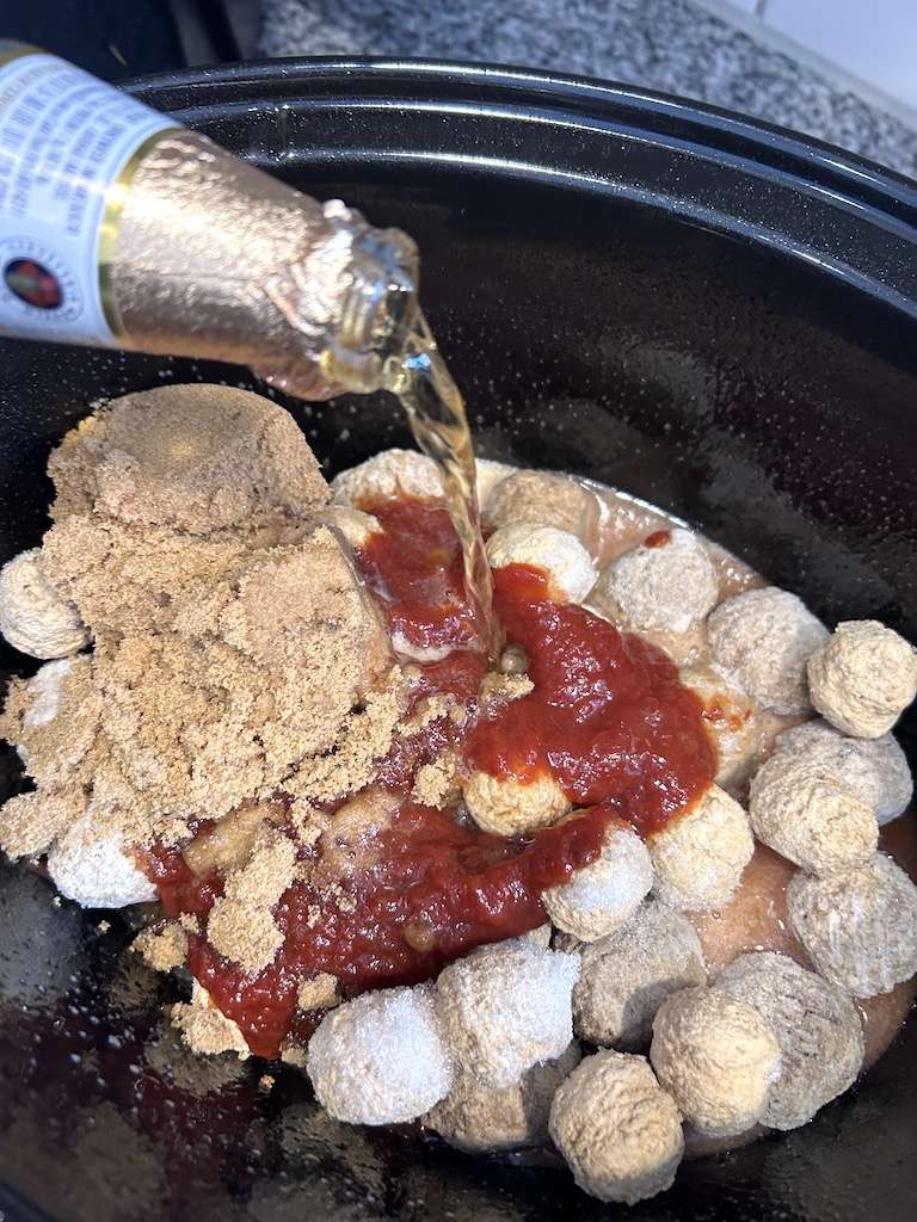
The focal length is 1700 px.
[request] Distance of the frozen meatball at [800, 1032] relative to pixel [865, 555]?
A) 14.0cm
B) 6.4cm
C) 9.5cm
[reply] C
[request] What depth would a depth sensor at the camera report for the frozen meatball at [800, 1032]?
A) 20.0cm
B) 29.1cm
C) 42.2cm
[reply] B
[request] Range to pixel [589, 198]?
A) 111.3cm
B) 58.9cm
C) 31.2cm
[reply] C
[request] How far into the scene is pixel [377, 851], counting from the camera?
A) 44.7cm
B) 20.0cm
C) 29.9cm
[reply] C
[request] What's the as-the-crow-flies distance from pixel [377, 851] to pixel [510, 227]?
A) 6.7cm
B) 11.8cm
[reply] B
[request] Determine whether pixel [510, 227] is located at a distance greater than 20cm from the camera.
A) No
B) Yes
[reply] B
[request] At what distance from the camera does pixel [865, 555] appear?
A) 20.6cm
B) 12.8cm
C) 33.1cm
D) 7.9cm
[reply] C
